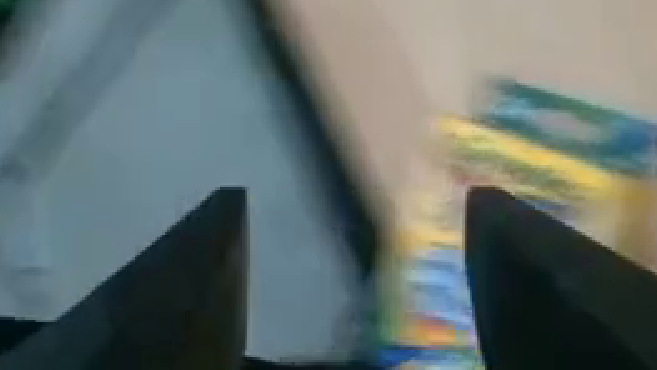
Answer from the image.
From the viewpoint of this photo, pixel (258, 1) is 16.4in away.
From the viewpoint of this photo, the yellow-green crayon box at (435, 291) is 11.7in away.
From the viewpoint of this photo, pixel (508, 213) is 3.8in away.
From the viewpoint of this photo, pixel (345, 261) is 14.1in away.
From the viewpoint of this photo, pixel (276, 198) is 15.5in away.
From the viewpoint of this photo, pixel (278, 63) is 15.8in away.
Of pixel (460, 66) and pixel (613, 66), the camera is farther from pixel (460, 66).
distance from pixel (508, 213) to the yellow-green crayon box at (435, 291) is roughly 8.0in
